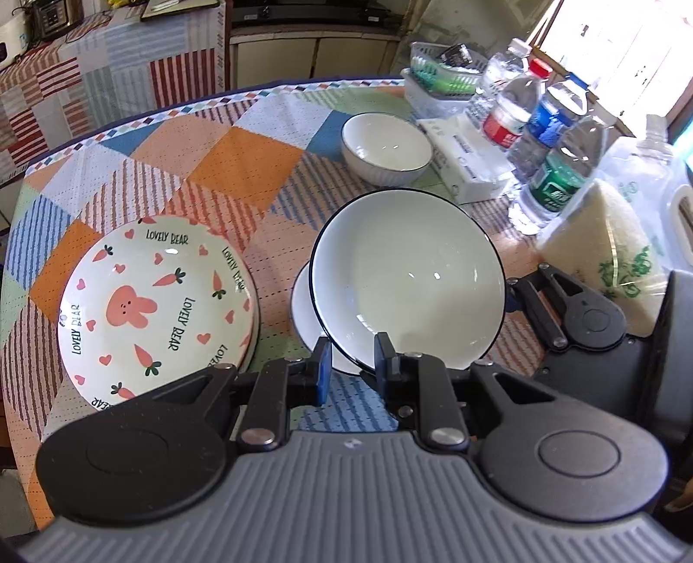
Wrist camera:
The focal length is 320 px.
is there a rice bag here
(Y/N) -> Y
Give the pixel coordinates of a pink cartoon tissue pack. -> I can't see the pink cartoon tissue pack here.
which is nearer, the patchwork cloth seen at column 243, row 165 or point column 608, row 181
Answer in a sentence. -> Point column 608, row 181 is in front.
